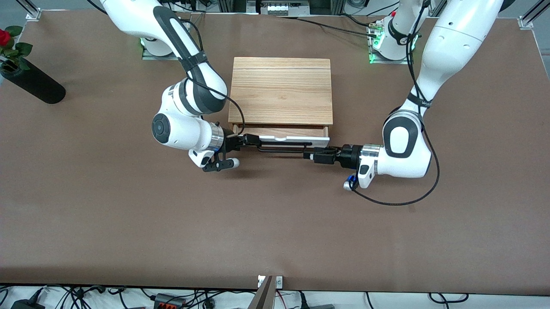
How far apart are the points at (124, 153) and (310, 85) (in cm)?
77.5
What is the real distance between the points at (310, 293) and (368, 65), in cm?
96.5
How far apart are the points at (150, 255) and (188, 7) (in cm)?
197.2
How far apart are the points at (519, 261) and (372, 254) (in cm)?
51.7
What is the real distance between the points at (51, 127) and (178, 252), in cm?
76.2
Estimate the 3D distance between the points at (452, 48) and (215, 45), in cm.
98.2
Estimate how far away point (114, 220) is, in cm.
103.1
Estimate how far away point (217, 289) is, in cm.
96.2
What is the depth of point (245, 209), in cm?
104.7
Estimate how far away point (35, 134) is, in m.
1.147
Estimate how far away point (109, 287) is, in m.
0.964
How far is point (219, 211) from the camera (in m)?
1.045
